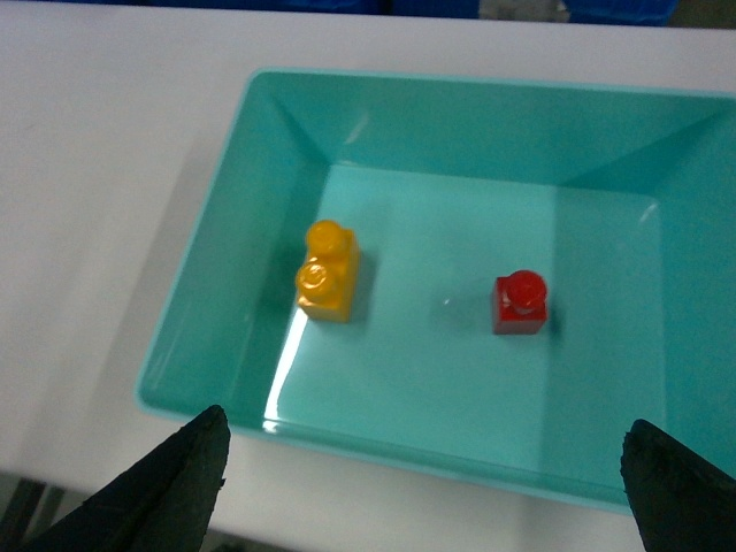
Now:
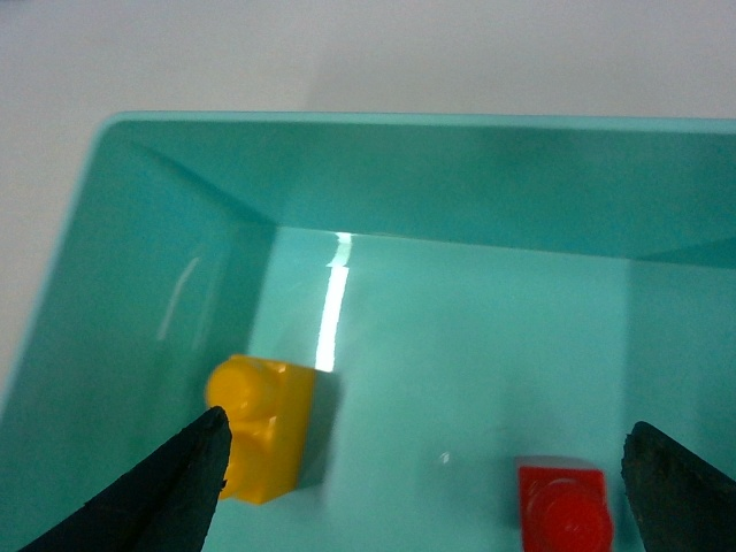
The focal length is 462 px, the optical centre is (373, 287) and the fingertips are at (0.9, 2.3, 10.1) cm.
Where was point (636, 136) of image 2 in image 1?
[559, 92]
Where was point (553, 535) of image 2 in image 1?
[517, 290]
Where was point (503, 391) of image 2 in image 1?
[481, 259]
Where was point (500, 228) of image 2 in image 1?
[475, 161]
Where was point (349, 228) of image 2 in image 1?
[376, 165]
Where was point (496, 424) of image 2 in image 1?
[477, 278]
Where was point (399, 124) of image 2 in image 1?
[419, 80]
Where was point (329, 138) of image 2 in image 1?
[376, 91]
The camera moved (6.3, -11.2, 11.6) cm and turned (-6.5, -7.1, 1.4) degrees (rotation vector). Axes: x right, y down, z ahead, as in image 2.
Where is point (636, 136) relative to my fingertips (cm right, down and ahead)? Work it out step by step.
Match in image 1: (559, 92)
Lens distortion: small
With the camera's turn undone = (559, 92) rotated by (6.5, 7.1, -1.4) degrees = (637, 6)
Parallax in y = 6 - 136 = -130 px
Pixels from centre = 6 - 287 = -281 px
Depth = (focal length · move down - pixels from centre · move ahead) / parallax = (462 · (-11.2) - (-281) · 11.6) / (-130) = (-5174.4 - (-3259.6)) / (-130) = -1914.8 / (-130) = 14.7 cm
Right of the camera ≈ 8.5 cm
Down from the camera ≈ -4.9 cm
From the fingertips = (right, down, depth) - fingertips = (8.5, -4.9, 14.7) - (0.9, 2.3, 10.1) = (7.6, -7.2, 4.6) cm
If I closed now, would that point be between the fingertips? no
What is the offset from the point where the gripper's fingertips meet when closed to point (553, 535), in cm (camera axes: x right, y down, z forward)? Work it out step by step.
Match in image 1: (517, 290)
Lens distortion: small
With the camera's turn undone = (517, 290) rotated by (6.5, 7.1, -1.4) degrees = (583, 232)
Parallax in y = 232 - 535 = -303 px
Pixels from centre = 232 - 287 = -55 px
Depth = (focal length · move down - pixels from centre · move ahead) / parallax = (462 · (-11.2) - (-55) · 11.6) / (-303) = (-5174.4 - (-638)) / (-303) = -4536.4 / (-303) = 15.0 cm
Right of the camera = (x - centre x) · depth / focal length = (553 - 373) · 15.0 / 462 = 5.8 cm
Down from the camera = (y - centre y) · depth / focal length = (535 - 287) · 15.0 / 462 = 8.1 cm
From the fingertips = (right, down, depth) - fingertips = (5.8, 8.1, 15.0) - (0.9, 2.3, 10.1) = (4.9, 5.8, 4.9) cm
If I closed now, would that point be between the fingertips? no
